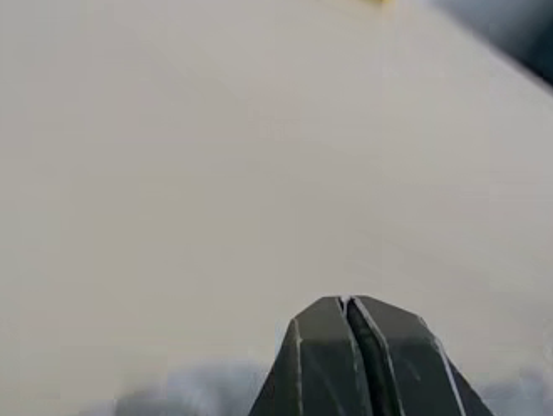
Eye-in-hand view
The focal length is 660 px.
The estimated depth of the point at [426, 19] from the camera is 85.1 centimetres.
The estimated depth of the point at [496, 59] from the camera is 84.9 centimetres.
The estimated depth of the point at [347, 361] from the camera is 7.2 centimetres.
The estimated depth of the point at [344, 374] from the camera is 7.0 centimetres.
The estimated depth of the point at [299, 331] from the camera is 7.7 centimetres.
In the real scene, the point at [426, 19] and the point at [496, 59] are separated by 10.2 centimetres, point to point.
